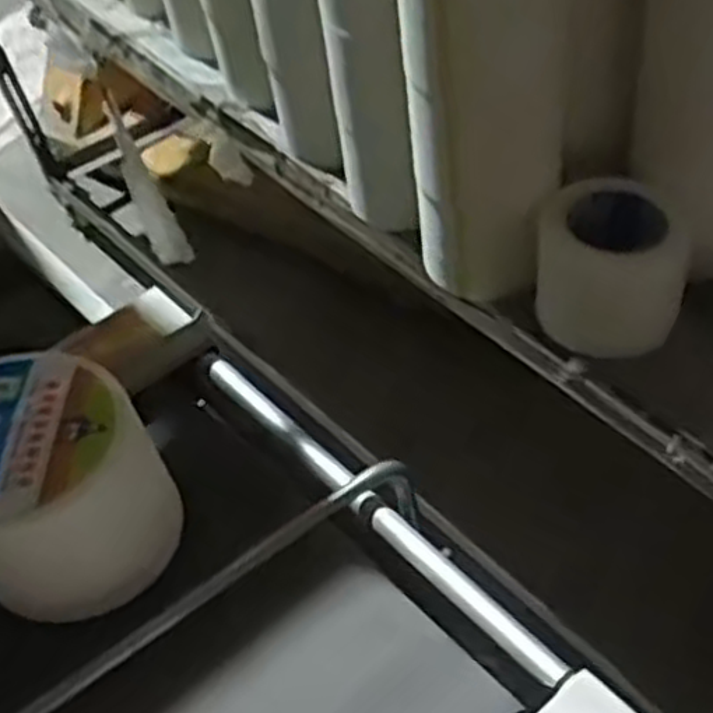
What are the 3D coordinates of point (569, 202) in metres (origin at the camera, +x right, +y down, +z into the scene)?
(0.184, -0.131, 0.789)

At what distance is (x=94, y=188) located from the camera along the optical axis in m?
2.106

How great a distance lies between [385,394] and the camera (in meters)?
1.495

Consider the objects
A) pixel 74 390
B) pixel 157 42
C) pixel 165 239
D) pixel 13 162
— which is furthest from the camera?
pixel 13 162

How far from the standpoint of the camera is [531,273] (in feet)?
2.690

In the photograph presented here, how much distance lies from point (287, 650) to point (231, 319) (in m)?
1.160

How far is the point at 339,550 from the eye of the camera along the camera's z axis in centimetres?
55.1

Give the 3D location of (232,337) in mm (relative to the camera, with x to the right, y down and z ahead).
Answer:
(-206, -27, 1620)

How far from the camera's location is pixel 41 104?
7.172ft

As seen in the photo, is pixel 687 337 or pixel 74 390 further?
pixel 687 337

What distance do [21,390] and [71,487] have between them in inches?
3.22

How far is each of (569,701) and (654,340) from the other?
0.390m

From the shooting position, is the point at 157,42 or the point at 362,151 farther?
the point at 157,42

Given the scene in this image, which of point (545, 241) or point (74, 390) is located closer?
point (74, 390)

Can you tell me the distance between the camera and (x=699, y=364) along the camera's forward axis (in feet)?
2.510

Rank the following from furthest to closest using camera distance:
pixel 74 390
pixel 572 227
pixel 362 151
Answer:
pixel 362 151
pixel 572 227
pixel 74 390

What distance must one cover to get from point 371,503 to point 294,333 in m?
0.997

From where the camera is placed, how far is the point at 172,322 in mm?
714

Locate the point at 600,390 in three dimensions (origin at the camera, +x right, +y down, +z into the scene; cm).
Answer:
(21.5, 3.0, 78.7)

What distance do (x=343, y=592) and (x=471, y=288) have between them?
1.264 ft

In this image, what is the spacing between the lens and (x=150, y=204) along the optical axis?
5.139ft

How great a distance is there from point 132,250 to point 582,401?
1.232 meters

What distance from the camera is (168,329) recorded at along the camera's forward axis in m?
0.710
